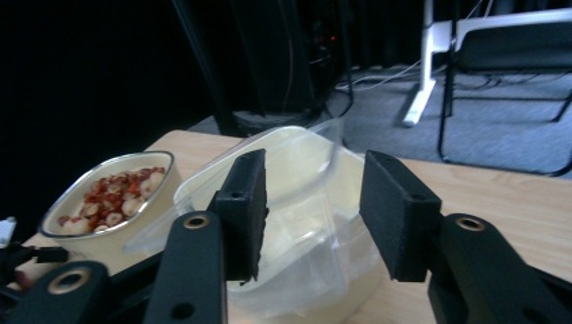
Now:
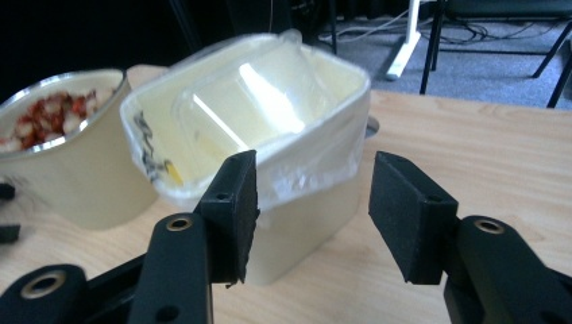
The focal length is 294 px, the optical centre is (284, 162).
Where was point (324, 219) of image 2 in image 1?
[350, 294]
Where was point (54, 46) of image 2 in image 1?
[98, 108]
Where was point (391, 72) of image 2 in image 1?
[408, 119]
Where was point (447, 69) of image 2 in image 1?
[464, 115]
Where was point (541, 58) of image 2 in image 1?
[559, 103]
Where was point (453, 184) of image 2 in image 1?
hidden
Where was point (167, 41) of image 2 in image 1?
[196, 96]
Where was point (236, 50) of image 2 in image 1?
[269, 140]
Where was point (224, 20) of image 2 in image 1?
[248, 78]
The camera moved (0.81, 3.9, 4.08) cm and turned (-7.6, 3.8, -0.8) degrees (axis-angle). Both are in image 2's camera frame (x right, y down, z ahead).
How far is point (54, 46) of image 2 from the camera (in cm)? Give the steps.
Same point in image 1: (98, 108)
Lens distortion: small
Corrected for the turn = (98, 108) rotated by (7.6, -3.8, 0.8) degrees = (63, 60)
Parallax in y = 60 - 46 = 14 px
Pixels from centre = 60 - 162 = -102 px
Depth = (focal length * move down - pixels from centre * move ahead) / parallax = (294 * 3.9 - (-102) * 4.08) / 14 = (1146.6 - (-416.16)) / 14 = 1562.76 / 14 = 111.6 cm
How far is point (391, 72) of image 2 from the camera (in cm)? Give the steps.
Same point in image 1: (408, 119)
Lens distortion: small
Corrected for the turn = (408, 119) rotated by (7.6, -3.8, 0.8) degrees = (390, 81)
Parallax in y = 81 - 72 = 9 px, too small to triangulate
Depth by eye: about 146.9 cm
